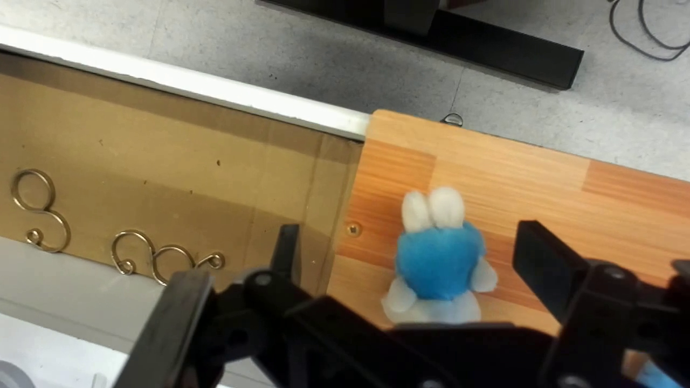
| 3D dist the spot at [368, 263] to the spot at [30, 178] | 0.301m. |
| further back: the spot at [88, 101] or the spot at [395, 118] | The spot at [88, 101]. |
| deeper of the spot at [27, 198] and the spot at [368, 263] | The spot at [27, 198]. |
| the spot at [512, 289] or the spot at [125, 149] in front | The spot at [512, 289]. |
| Euclidean the spot at [88, 101]–the spot at [27, 198] | 0.100m. |
| the spot at [30, 178] range from camera | 0.325m. |
| Euclidean distance the spot at [125, 149] to the spot at [395, 118] | 0.229m. |
